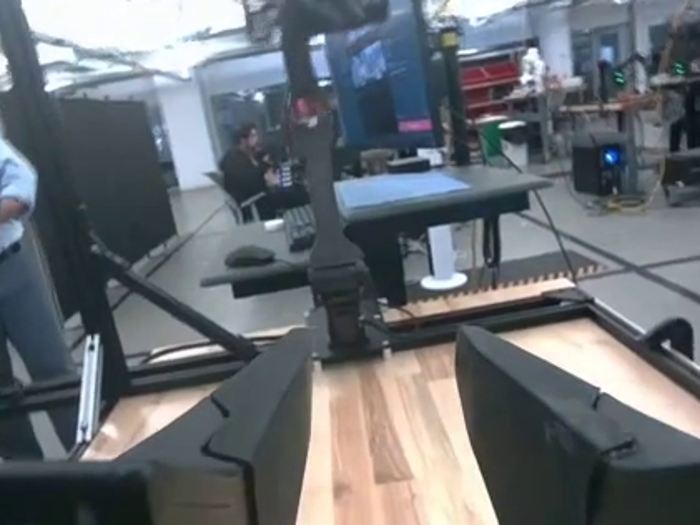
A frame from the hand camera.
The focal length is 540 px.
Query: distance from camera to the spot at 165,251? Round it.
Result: ~422 cm
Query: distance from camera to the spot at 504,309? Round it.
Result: ~86 cm
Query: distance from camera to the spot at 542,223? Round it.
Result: ~443 cm
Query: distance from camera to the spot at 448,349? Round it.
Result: ~80 cm
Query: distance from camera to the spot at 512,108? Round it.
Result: ~509 cm
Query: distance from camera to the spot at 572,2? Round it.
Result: ~481 cm
